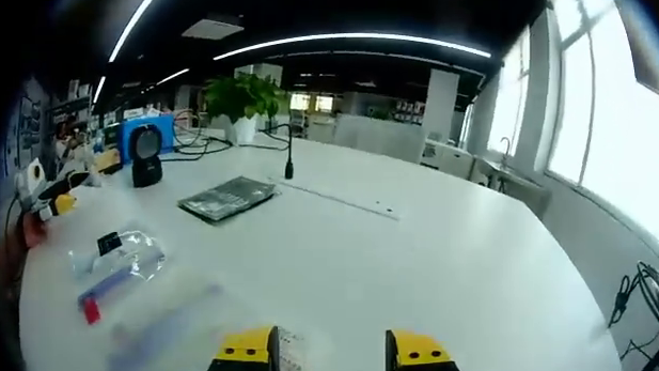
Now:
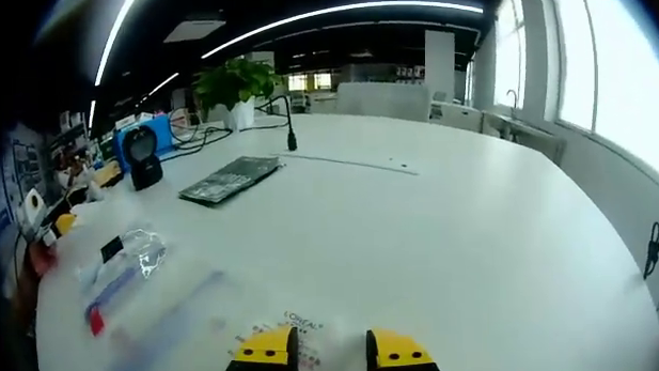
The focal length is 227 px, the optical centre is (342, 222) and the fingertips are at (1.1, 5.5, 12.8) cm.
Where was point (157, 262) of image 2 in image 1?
[155, 267]
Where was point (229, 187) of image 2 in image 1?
[227, 207]
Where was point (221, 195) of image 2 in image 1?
[220, 213]
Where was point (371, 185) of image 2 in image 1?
[358, 226]
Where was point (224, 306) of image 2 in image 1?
[218, 317]
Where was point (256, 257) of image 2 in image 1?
[250, 278]
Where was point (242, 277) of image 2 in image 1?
[235, 293]
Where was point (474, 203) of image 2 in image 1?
[455, 250]
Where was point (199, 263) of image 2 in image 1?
[195, 275]
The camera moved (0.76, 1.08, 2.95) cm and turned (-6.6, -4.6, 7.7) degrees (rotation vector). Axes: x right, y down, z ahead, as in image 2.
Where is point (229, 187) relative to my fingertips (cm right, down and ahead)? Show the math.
In image 1: (227, 207)
Lens distortion: small
Corrected for the turn = (227, 207) rotated by (6.6, 4.6, -7.7) degrees = (245, 196)
Shift in x = 245 - 229 = 16 px
Pixels from centre = 245 - 342 = -97 px
Depth = (focal length · move right - pixels from centre · move ahead) / shift = (227 · 0.76 - (-97) · 2.95) / 16 = (172.52 - (-286.15)) / 16 = 458.67 / 16 = 28.7 cm
Right of the camera ≈ -15.9 cm
Down from the camera ≈ -4.9 cm
From the fingertips = (right, down, depth) - fingertips = (-15.9, -4.9, 28.7) - (1.1, 5.5, 12.8) = (-17.0, -10.4, 15.9) cm
If I closed now, would that point be between the fingertips? no
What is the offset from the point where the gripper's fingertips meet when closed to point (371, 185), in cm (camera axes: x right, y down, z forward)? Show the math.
In image 1: (358, 226)
Lens distortion: too large to triangulate
Depth ≈ 29.0 cm
Right of the camera = (x - centre x) · depth / focal length = (371 - 342) · 29.0 / 227 = 3.7 cm
Down from the camera = (y - centre y) · depth / focal length = (185 - 222) · 29.0 / 227 = -4.7 cm
From the fingertips = (right, down, depth) - fingertips = (3.7, -4.7, 29.0) - (1.1, 5.5, 12.8) = (2.6, -10.2, 16.2) cm
If I closed now, would that point be between the fingertips? no
